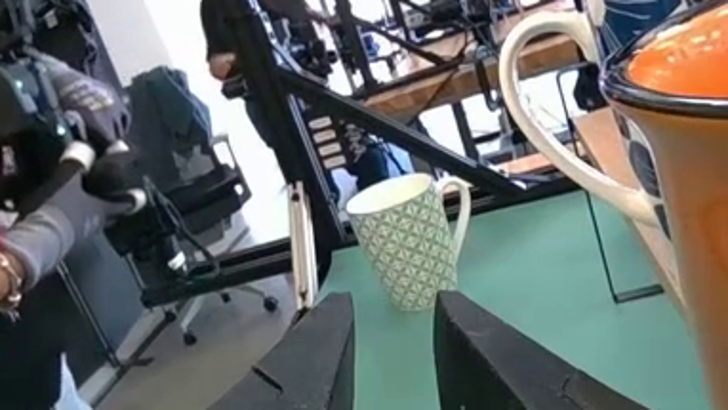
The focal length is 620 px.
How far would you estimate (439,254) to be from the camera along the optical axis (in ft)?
1.78

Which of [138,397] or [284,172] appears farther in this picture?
[138,397]

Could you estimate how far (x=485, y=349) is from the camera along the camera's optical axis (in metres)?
0.08

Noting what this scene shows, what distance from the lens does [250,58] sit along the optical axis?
26.13 inches

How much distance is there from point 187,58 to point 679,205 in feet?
9.16

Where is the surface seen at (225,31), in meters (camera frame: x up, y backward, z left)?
(0.186, -0.670, 0.149)

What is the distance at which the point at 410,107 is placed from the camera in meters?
1.52

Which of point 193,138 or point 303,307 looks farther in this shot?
point 193,138

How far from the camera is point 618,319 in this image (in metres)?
0.45

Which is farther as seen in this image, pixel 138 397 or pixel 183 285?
pixel 138 397

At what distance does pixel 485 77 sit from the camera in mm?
1436

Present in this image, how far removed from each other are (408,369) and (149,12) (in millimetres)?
2491

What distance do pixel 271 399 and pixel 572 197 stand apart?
2.152 feet

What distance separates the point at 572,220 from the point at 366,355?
0.26m

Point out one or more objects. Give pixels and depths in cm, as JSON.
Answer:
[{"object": "green-patterned mug", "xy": [408, 239], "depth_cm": 52.5}]

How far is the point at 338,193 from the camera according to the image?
2.418ft

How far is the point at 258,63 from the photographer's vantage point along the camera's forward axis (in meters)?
0.66

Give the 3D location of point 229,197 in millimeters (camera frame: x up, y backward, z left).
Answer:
(26, -2199, 478)
